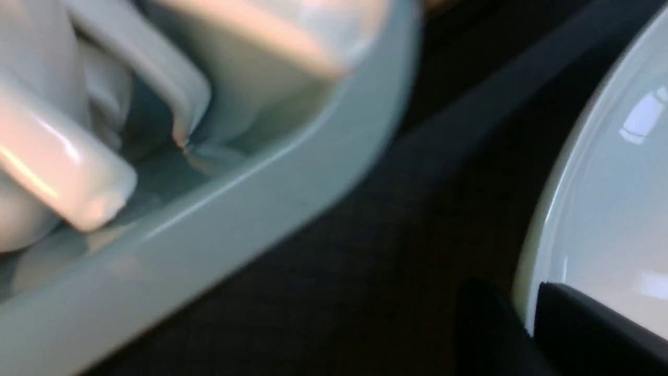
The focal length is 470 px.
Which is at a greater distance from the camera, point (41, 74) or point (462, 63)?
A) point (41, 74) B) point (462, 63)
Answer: B
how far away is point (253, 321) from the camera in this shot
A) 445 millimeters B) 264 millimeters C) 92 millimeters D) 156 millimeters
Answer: D
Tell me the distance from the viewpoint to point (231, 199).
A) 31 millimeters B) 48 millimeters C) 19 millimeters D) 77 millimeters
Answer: D
